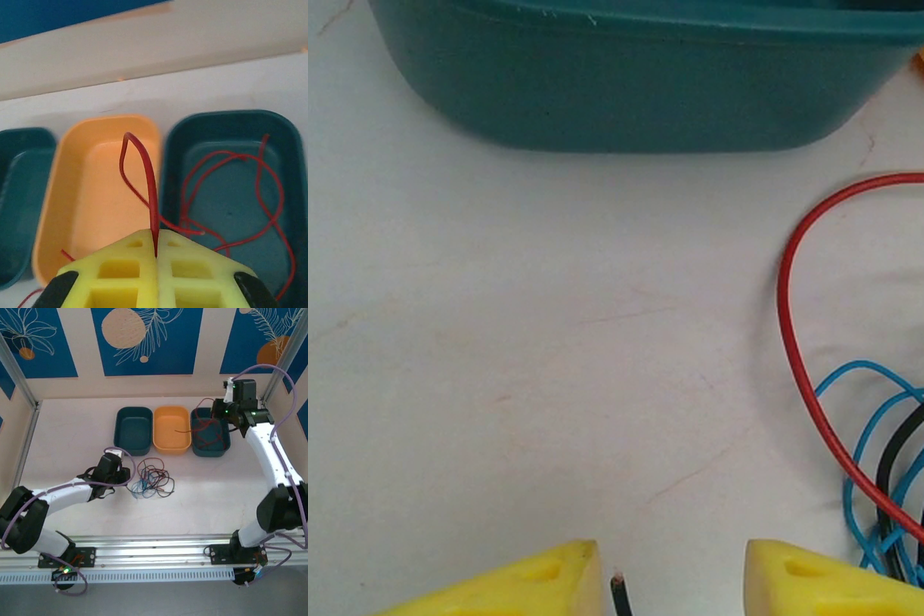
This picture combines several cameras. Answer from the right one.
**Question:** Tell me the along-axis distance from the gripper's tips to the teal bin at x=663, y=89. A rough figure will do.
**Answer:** 7 centimetres

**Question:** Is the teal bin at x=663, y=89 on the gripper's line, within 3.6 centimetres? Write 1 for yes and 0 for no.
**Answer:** 0

